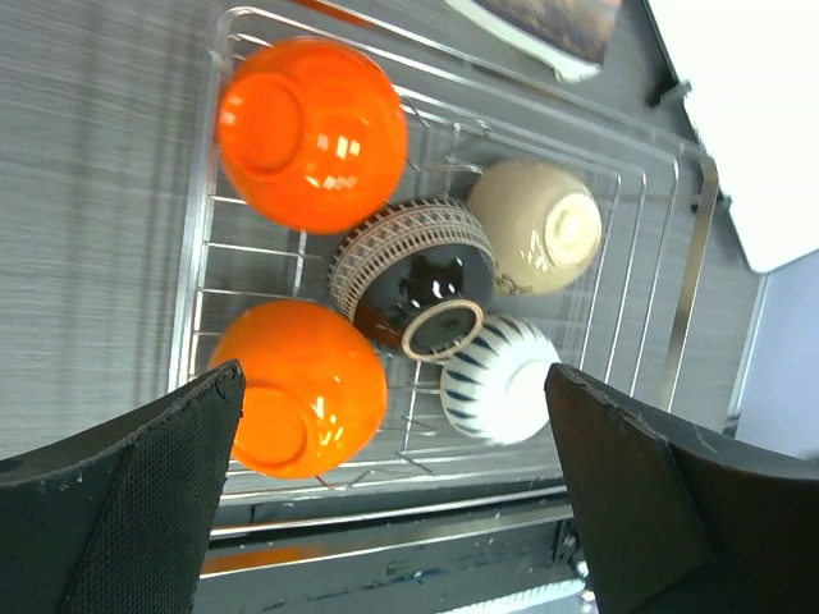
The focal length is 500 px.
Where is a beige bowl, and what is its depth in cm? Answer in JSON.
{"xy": [539, 216], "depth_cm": 36.6}
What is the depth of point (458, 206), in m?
0.309
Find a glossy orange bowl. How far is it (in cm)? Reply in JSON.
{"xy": [314, 408], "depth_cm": 27.6}
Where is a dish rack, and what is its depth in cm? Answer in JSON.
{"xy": [476, 114], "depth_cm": 42.5}
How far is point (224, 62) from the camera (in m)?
0.329
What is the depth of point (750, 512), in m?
0.065
